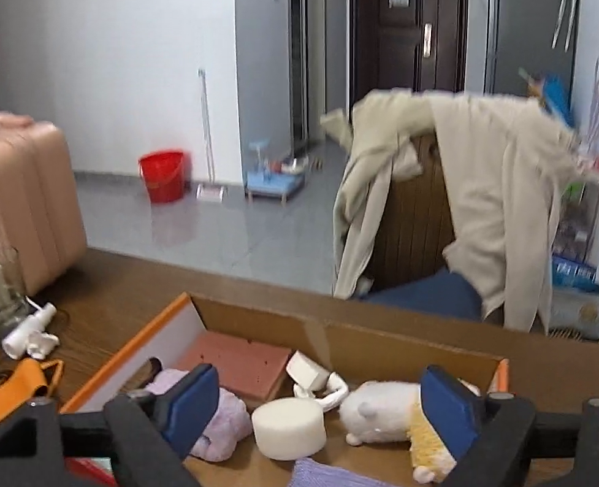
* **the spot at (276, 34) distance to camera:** 3.0 metres.
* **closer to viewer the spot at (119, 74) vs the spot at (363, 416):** The spot at (363, 416).
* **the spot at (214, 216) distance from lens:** 2.7 metres.
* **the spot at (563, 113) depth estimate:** 2.2 metres.
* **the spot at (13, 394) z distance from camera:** 0.4 metres.
